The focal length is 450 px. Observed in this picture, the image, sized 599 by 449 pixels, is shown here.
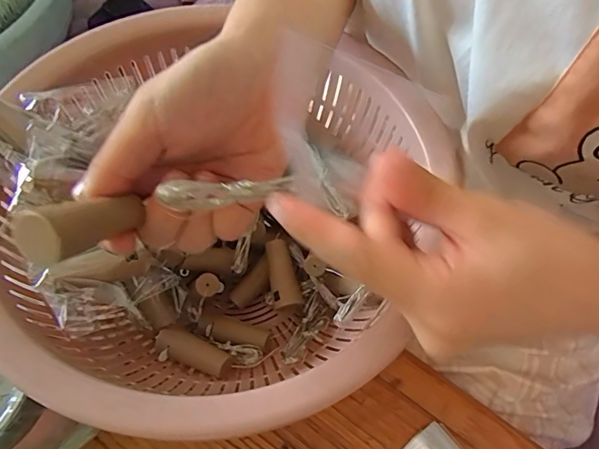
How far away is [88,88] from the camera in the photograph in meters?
0.320

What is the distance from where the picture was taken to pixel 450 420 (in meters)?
0.302

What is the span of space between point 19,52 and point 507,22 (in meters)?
0.496

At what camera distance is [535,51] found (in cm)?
18.8

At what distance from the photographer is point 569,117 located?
191 millimetres

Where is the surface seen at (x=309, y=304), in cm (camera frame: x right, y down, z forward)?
(0.8, 5.9, 32.8)

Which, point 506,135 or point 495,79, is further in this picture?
point 506,135

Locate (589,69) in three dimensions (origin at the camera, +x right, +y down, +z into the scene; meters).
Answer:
(0.114, -0.060, 0.176)

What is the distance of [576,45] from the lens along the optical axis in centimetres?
17.7

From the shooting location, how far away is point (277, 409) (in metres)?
0.210

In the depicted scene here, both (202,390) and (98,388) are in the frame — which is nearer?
(98,388)

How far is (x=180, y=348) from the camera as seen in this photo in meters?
0.293

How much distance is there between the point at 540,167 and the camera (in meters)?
0.226

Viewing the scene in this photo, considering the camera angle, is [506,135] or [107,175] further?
[506,135]

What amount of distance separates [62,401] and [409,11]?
249mm

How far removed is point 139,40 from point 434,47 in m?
0.208

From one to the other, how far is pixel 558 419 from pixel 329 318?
19.8 cm

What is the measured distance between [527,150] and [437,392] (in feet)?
0.601

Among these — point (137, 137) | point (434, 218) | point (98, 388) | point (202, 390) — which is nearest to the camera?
point (434, 218)

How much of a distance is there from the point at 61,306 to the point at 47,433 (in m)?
0.099

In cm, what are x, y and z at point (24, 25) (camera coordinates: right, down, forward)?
(-27.5, -19.8, 48.5)

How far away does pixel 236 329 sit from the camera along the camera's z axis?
0.312 metres

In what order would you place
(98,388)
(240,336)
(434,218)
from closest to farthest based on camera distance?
(434,218)
(98,388)
(240,336)
